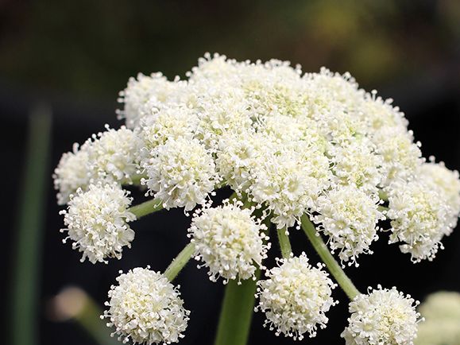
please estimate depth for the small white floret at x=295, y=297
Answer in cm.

about 21.9 cm

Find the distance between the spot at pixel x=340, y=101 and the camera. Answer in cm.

about 24.1 cm

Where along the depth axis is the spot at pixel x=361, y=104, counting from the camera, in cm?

about 24.4 cm

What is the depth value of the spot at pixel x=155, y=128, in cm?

about 22.9 cm

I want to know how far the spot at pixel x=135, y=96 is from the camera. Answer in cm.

about 25.0 cm

